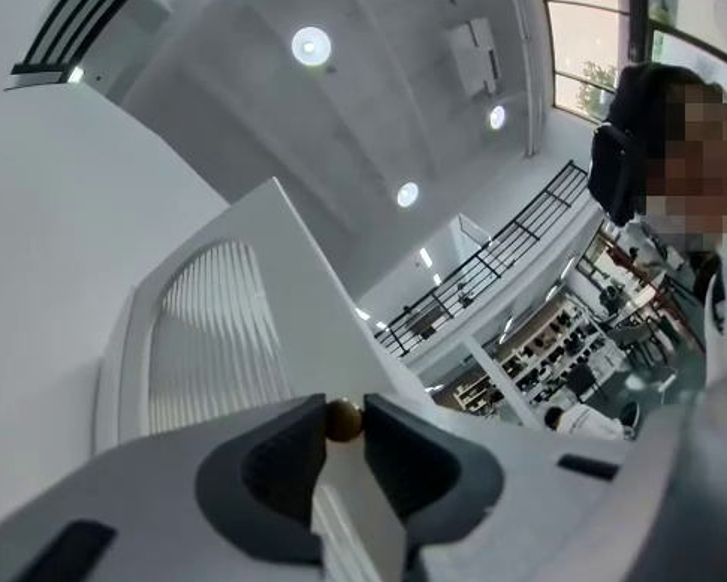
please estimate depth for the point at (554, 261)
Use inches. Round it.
approx. 155 in
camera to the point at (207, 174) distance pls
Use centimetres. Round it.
approx. 311 cm
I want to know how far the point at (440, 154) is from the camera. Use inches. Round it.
approx. 189 in
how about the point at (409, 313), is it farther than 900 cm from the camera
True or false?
false
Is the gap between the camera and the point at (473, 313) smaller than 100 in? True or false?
false
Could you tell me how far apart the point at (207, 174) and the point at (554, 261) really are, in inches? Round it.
approx. 269 in
